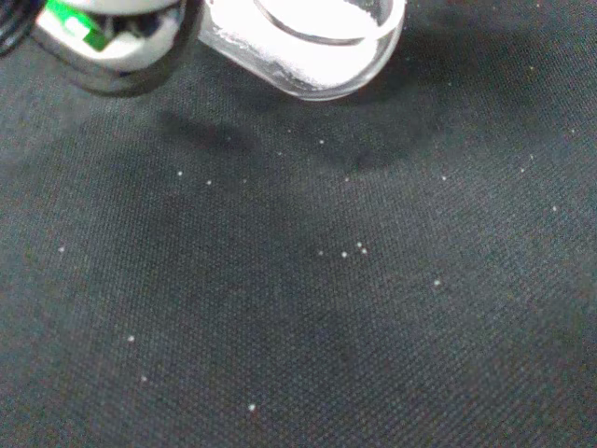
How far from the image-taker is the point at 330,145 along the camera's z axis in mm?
117

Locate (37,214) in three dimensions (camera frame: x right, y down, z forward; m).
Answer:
(-0.050, -0.002, 0.108)

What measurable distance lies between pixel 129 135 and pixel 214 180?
2.5cm

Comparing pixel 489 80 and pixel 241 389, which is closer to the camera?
pixel 241 389

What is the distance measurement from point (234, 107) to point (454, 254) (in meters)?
0.059

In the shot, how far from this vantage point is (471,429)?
0.077 meters

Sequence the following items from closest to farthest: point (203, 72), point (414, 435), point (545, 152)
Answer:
point (414, 435) → point (545, 152) → point (203, 72)

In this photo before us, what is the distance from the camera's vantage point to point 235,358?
8.6 cm

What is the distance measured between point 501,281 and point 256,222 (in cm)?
4.3

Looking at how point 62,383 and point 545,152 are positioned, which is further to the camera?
point 545,152

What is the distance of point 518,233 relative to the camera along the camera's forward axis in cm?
9.9

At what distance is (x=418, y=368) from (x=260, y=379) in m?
0.023

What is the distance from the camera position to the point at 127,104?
13.0cm

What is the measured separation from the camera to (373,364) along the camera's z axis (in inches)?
3.32

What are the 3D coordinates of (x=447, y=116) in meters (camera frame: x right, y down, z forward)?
(0.031, -0.023, 0.120)

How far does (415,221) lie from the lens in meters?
0.102

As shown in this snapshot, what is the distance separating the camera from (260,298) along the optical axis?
9.3 centimetres

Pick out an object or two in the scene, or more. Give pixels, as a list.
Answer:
- weighing funnel [312, 42]
